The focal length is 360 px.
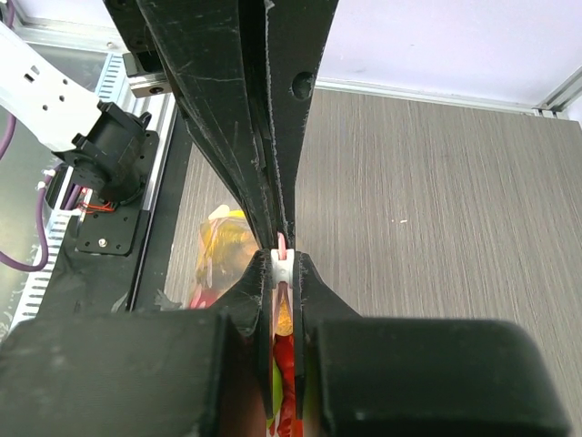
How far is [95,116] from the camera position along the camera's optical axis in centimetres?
37.4

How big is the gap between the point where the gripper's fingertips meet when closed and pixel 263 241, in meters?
0.013

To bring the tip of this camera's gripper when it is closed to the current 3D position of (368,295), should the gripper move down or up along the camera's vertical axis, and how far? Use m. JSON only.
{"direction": "down", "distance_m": 0.088}

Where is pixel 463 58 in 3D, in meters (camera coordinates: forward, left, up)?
(0.630, -0.305, 0.284)

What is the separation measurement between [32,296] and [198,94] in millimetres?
466

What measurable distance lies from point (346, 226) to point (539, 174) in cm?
36.7

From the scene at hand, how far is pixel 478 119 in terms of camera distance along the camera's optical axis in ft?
2.104

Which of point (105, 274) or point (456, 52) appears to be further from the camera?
point (456, 52)

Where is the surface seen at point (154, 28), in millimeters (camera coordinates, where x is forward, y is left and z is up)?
(86, 34, 46)

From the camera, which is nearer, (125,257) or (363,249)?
(125,257)

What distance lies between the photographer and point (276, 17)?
0.093 metres

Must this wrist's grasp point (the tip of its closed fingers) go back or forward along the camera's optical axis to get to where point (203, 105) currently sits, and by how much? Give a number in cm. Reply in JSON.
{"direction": "back", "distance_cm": 4.4}

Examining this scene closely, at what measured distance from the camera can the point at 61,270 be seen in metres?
0.451

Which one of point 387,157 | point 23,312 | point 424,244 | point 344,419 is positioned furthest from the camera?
point 387,157

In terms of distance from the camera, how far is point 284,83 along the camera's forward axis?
4.29 inches

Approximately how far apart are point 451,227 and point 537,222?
0.152 metres

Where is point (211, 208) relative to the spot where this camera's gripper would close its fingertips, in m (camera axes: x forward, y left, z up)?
(0.363, 0.114, 0.033)

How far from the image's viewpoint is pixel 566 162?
24.60 inches

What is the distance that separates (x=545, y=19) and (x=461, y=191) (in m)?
0.298

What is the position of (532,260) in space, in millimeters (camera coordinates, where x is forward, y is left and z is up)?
(539, -367, -65)

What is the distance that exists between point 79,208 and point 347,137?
0.416 metres

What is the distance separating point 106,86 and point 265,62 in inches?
22.72

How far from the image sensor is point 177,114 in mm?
578

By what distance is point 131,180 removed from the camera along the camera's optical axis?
1.529 ft

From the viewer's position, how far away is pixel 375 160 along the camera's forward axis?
579 mm

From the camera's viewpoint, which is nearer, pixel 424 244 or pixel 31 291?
pixel 31 291

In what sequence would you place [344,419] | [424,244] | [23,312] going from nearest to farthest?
[344,419] → [23,312] → [424,244]
